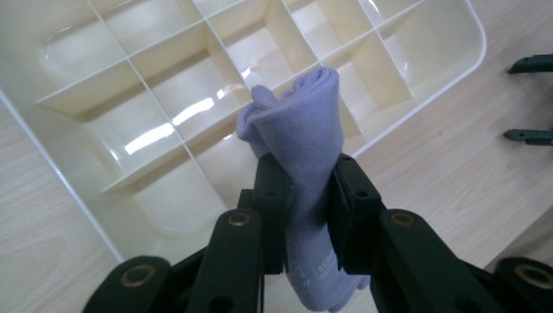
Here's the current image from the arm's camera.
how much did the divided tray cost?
Can't tell its price from the photo.
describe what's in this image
A black gripper is holding a rolled-up purple fabric item over an empty cream plastic tray with compartments, on a light wood-look surface.
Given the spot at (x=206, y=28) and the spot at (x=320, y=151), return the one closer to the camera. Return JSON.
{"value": "spot at (x=320, y=151)"}
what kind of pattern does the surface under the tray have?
pale wood grain
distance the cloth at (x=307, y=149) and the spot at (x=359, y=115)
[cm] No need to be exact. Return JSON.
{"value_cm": 20}
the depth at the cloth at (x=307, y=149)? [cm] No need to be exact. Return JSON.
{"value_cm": 9}
